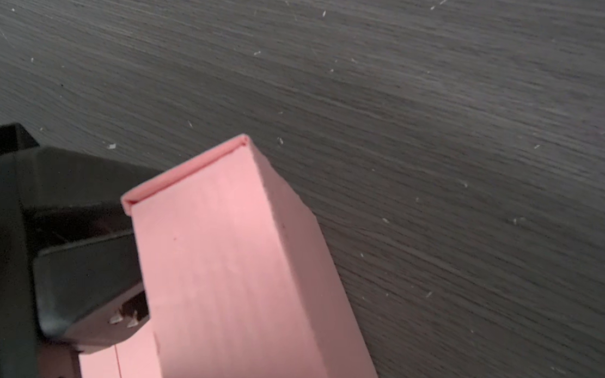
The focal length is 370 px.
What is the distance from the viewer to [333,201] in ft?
0.621

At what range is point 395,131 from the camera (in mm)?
187

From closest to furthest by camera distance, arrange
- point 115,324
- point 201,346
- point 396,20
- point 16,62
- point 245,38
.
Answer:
1. point 201,346
2. point 115,324
3. point 396,20
4. point 245,38
5. point 16,62

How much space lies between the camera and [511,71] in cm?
17.7

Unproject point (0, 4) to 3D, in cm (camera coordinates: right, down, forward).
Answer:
(-26.0, -14.9, 29.6)

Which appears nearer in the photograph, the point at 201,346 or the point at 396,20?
the point at 201,346

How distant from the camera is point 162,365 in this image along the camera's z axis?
0.290ft

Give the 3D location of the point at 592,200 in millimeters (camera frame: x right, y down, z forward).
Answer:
(117, 5, 160)

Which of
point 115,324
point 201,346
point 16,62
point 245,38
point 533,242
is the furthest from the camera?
point 16,62

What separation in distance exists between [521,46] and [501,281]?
0.327 ft

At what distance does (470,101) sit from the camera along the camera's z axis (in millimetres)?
179

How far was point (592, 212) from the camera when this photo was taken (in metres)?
0.160

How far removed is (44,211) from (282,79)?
140 millimetres

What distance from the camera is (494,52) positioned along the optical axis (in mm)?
180

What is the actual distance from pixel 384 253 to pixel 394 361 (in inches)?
1.80

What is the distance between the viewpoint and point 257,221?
0.090 m

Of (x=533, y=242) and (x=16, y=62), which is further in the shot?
(x=16, y=62)

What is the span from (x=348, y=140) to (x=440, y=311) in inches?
3.43

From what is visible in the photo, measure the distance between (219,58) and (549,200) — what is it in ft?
0.605

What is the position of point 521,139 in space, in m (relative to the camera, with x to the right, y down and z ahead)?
(0.095, -0.020, 0.171)

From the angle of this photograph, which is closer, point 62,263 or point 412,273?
point 62,263

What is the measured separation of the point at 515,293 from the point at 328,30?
0.151 m

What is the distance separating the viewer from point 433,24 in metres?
0.190
